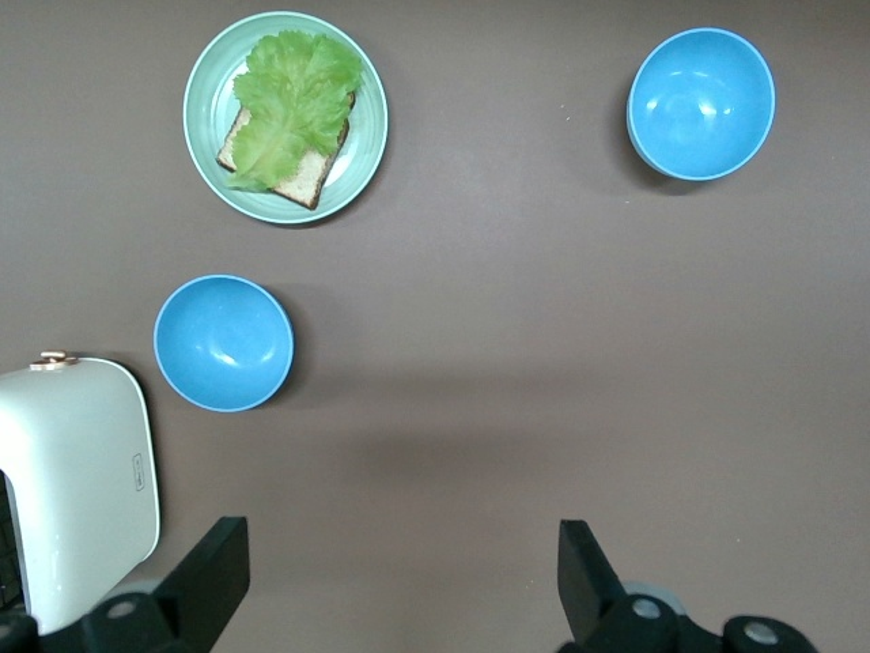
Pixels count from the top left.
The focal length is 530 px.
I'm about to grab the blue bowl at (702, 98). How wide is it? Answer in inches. From the image, the width of the blue bowl at (702, 98) is estimated at 5.1 in.
